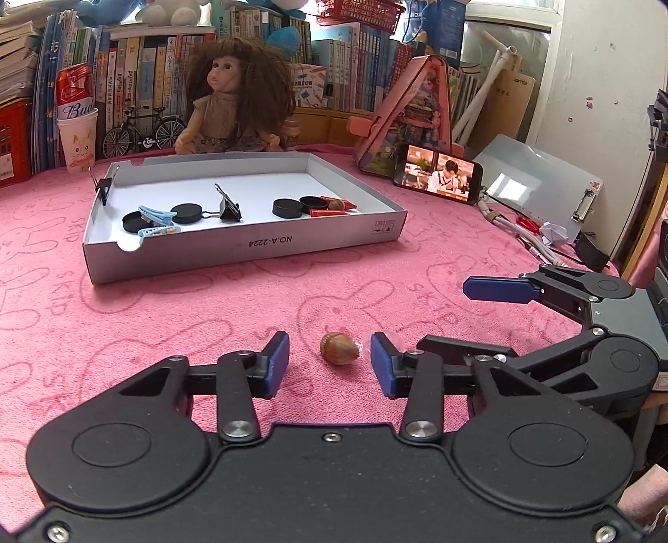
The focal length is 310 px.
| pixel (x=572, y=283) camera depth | 17.8 centimetres |
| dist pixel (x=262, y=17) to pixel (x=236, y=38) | 19.8 centimetres |
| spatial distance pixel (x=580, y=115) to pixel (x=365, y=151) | 56.3 centimetres |
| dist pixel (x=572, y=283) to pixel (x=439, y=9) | 83.0 centimetres |
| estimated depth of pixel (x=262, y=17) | 49.9 centimetres |
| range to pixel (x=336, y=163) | 58.6 centimetres |
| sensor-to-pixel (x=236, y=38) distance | 38.7 centimetres |
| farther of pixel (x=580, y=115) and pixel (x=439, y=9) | pixel (x=439, y=9) |
